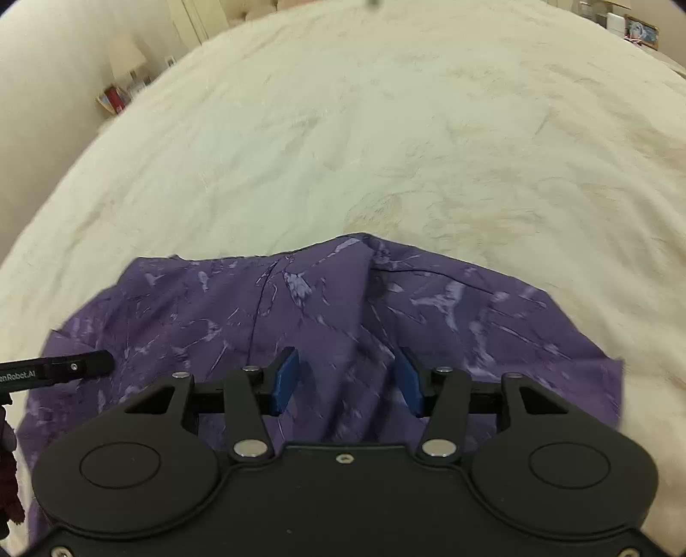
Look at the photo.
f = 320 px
am i right that point [531, 187] is further from camera than the cream bedspread located at [386, 128]
no
What's the camera's distance to point [154, 163] (mm)?
382 mm
How far away does point [601, 127] sit from the point where this was shot (mm)?
190 mm
Let me know the depth of point [98, 172]. Give it in mm.
454 mm
What's the distance from my viewpoint to point [265, 182] (mm)?
260 mm
Would you say point [258, 313] sits under 300 mm away from the camera?
yes
From where this photo was taken, how far away is point [426, 294] (mm)?
146 mm
